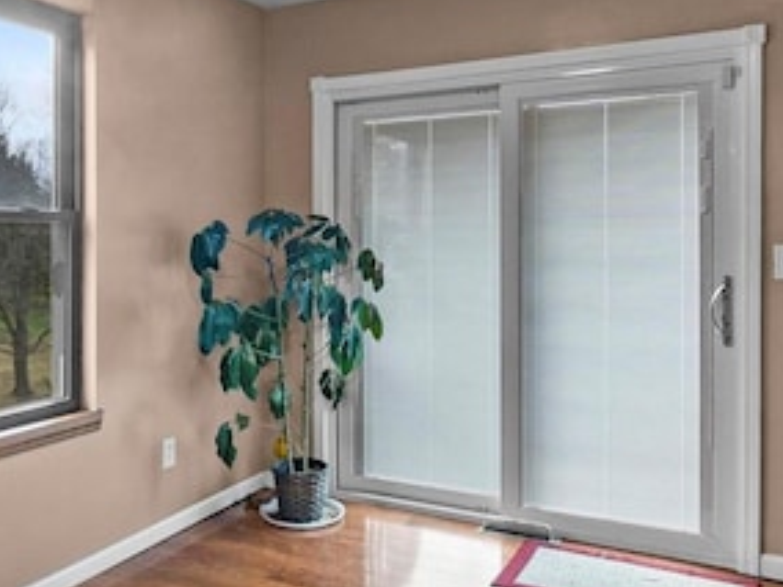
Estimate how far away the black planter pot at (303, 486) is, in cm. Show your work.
Edge pixels: (301, 457), (301, 524)
Actual span: about 29.8 cm
Span in the image = 524 - 457 = 67 px
Focal length: about 810 px
Distance from the camera = focal length * actual span / span in the image = 810 * 29.8 / 67 = 360.3 cm
